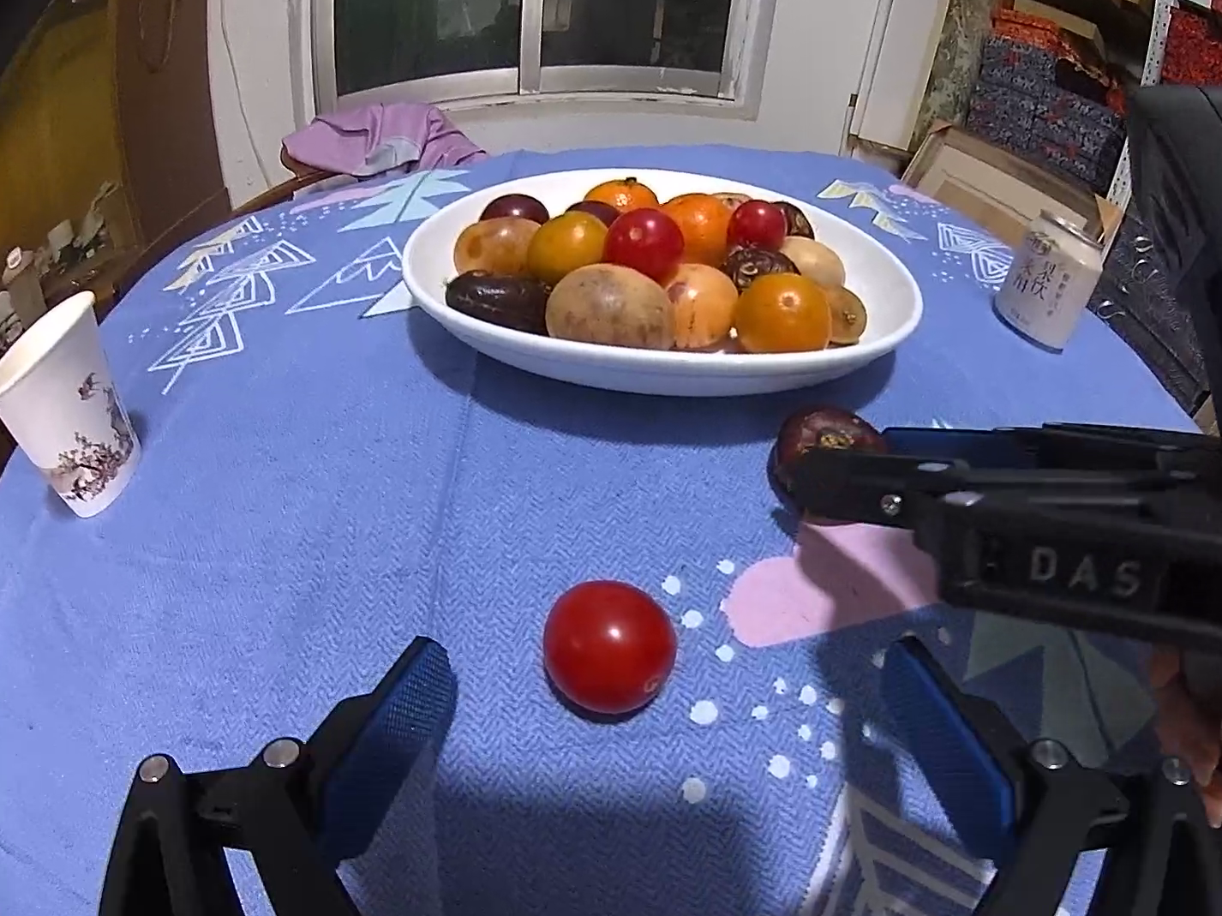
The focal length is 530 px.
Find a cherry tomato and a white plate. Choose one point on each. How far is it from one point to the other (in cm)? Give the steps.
Cherry tomato: at (608, 637), depth ≈ 10.7 cm
White plate: at (878, 277), depth ≈ 25.4 cm
Offset across the image ≈ 19.7 cm
Depth offset = 25.4 - 10.7 = 14.7 cm
Distance = √(offset across the image² + depth offset²) = √(19.7² + 14.7²) = 24.6 cm
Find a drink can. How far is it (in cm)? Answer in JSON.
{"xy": [1045, 293], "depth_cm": 26.8}
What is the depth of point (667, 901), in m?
0.09
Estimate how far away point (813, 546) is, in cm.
16.2
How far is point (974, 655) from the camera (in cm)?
13.9
